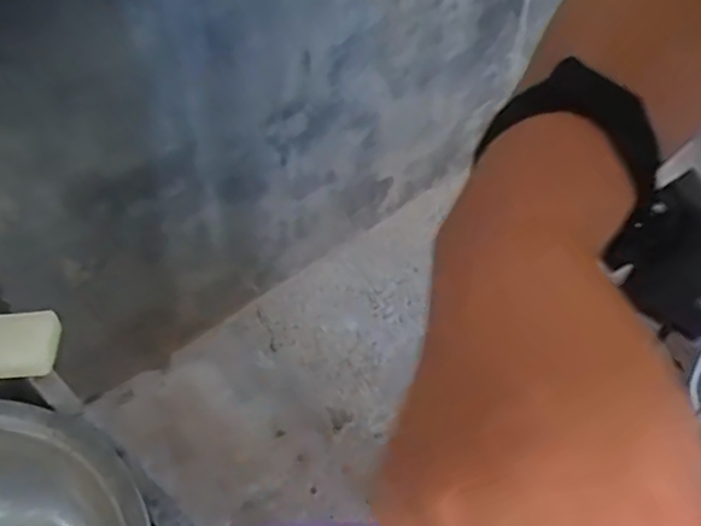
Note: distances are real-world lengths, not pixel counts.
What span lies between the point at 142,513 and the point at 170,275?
57.0cm

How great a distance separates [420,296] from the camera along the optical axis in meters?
1.451

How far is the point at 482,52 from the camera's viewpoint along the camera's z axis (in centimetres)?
153.2

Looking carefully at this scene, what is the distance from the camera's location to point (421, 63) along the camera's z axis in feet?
4.379

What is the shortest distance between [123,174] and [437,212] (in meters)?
0.917

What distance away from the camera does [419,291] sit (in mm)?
1449

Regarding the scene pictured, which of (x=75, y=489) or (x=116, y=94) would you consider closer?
(x=75, y=489)

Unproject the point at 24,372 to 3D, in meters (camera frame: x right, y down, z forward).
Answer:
(-0.329, 0.110, 0.707)

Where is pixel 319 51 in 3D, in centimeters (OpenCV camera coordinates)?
(-5.1, -34.4, 113.8)

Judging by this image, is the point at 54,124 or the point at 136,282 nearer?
the point at 54,124

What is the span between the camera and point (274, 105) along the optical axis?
3.620 ft

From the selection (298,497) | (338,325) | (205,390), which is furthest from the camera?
(338,325)

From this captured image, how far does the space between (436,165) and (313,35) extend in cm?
60.0

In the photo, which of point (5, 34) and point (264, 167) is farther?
point (264, 167)

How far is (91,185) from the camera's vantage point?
0.908 metres

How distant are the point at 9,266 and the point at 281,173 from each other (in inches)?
18.11

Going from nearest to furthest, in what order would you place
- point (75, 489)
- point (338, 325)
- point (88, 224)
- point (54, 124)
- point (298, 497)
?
point (75, 489) → point (54, 124) → point (88, 224) → point (298, 497) → point (338, 325)

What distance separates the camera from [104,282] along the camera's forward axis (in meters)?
1.027

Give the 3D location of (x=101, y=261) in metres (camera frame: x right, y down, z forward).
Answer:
(-0.354, -0.003, 0.997)

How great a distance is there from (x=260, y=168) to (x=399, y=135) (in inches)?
16.61

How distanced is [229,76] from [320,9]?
0.195m

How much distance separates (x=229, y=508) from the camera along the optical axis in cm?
104.2

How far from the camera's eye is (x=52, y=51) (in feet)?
2.559
